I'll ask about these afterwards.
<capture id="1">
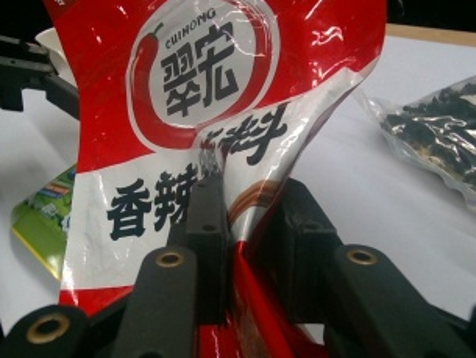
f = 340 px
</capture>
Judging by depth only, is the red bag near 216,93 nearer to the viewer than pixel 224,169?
no
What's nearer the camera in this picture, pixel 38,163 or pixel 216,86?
Pretty sure it's pixel 216,86.
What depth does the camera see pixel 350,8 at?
Roughly 9.4 cm.
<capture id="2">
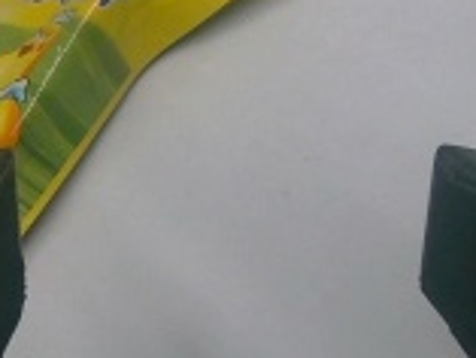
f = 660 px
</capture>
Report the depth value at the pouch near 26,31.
Approximately 21.1 cm.
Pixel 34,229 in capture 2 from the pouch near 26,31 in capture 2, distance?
Close to 7.0 cm.
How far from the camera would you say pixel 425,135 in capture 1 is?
Roughly 24.4 cm from the viewpoint.
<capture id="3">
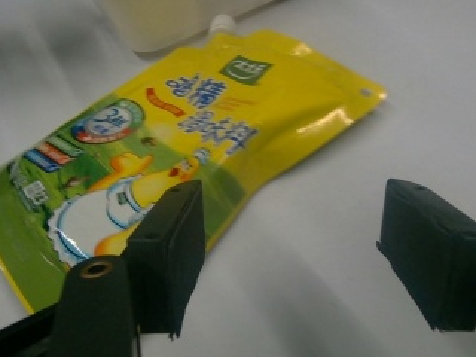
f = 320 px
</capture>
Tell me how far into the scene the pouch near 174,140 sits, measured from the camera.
That's 17.9 cm.
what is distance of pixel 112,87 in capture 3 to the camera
About 24.9 cm from the camera.
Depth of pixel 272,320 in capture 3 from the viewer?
I'd estimate 12.9 cm.
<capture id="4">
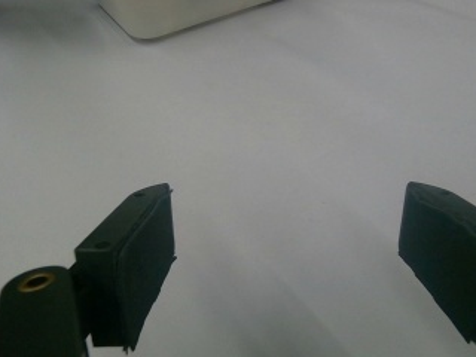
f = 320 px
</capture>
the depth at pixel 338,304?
Around 13.5 cm.
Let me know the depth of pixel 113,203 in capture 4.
Estimated at 17.9 cm.
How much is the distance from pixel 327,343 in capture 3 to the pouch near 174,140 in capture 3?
approx 12.3 cm
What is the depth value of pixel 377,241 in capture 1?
It's 21.1 cm away.
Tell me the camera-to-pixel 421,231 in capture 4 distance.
About 8.3 cm from the camera.
